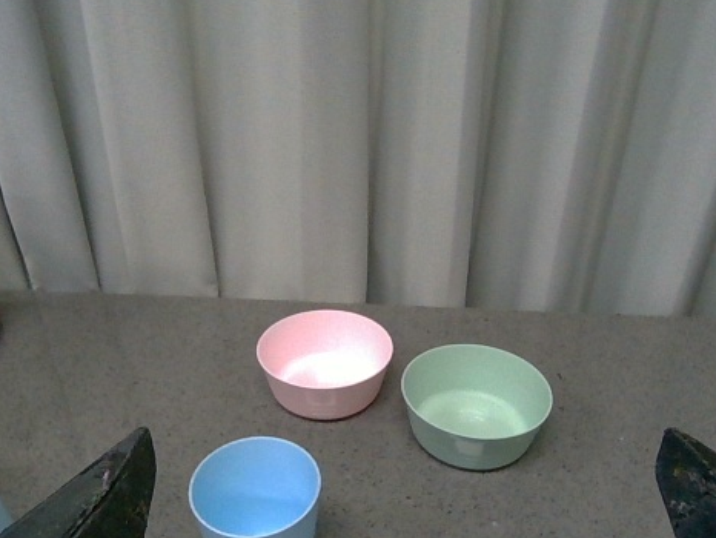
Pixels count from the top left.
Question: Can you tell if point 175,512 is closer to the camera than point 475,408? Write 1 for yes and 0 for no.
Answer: 1

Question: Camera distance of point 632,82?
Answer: 62.5 cm

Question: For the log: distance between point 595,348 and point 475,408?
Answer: 17.2 cm

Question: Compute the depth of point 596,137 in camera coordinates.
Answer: 62.8 cm

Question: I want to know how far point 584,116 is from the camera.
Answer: 60.8 cm

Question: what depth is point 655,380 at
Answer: 57.8 cm

